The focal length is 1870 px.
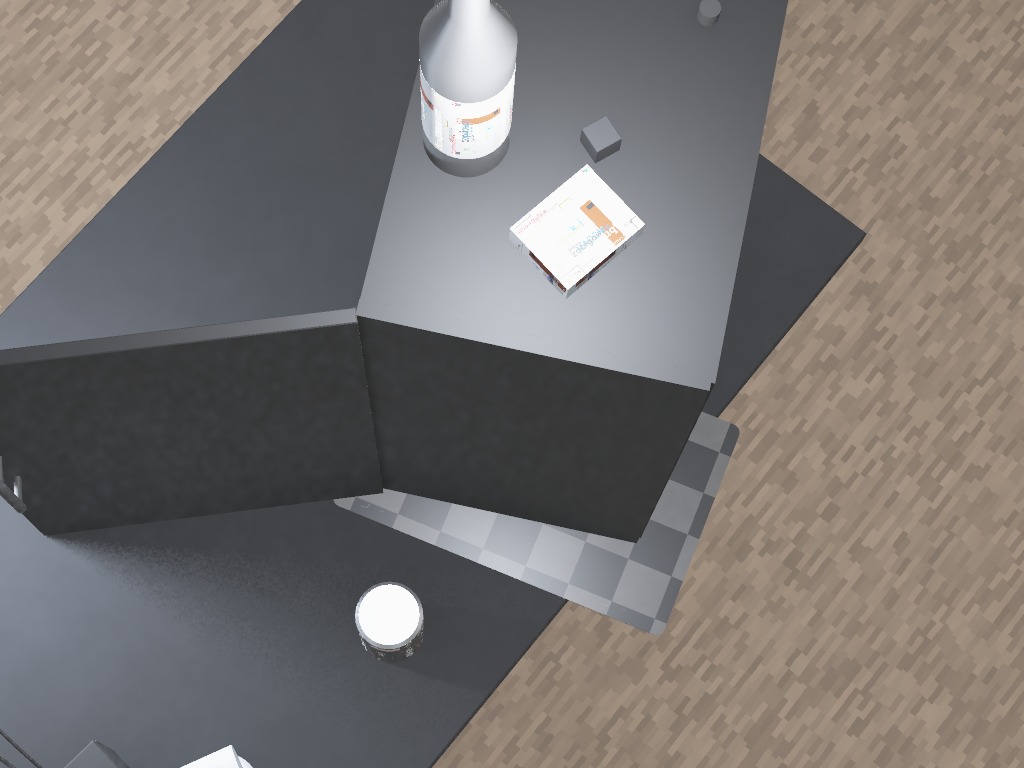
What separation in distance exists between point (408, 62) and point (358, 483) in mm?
563

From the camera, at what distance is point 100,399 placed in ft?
5.50

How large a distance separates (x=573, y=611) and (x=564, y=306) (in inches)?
61.50

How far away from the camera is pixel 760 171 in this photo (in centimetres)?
231.2

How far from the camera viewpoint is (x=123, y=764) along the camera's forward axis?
2.04m

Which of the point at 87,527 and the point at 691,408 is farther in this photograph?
the point at 87,527

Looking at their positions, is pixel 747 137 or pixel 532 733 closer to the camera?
pixel 747 137

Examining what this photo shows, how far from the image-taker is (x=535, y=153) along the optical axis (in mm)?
1618

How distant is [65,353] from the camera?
155.4 centimetres

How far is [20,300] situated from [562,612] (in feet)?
3.86

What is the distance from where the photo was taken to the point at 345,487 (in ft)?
6.97

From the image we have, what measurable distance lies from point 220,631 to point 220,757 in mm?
209

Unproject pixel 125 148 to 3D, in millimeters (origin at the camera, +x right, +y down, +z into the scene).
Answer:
(-679, -414, 3283)

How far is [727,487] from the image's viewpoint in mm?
3145

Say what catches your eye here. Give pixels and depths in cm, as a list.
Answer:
- cube [600, 139]: 159.6 cm
- cap [709, 12]: 164.3 cm

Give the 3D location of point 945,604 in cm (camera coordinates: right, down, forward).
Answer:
(71.9, 36.6, 310.0)

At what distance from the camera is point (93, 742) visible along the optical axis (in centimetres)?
197.2

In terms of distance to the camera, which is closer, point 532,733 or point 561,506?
point 561,506
